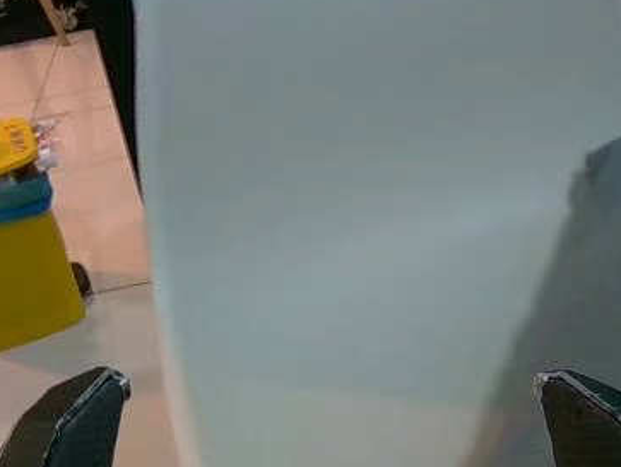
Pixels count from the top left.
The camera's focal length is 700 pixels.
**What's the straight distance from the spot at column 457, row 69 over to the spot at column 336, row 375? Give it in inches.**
about 7.8 in

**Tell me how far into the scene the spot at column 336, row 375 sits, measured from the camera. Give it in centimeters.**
about 39.1 cm

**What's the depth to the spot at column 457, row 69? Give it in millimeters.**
about 439 mm

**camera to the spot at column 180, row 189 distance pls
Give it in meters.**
about 0.404 m

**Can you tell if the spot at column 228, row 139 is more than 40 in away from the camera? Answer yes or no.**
no

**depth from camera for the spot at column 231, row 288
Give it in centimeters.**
about 41.0 cm

